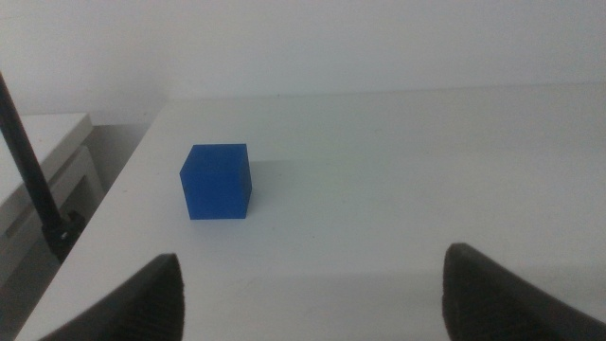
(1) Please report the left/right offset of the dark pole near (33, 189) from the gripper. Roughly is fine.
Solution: 26 centimetres to the left.
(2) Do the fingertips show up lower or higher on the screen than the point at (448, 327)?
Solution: Higher.
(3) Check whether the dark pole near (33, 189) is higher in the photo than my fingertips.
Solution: Yes.
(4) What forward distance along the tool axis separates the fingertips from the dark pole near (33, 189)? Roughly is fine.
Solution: 28 centimetres.
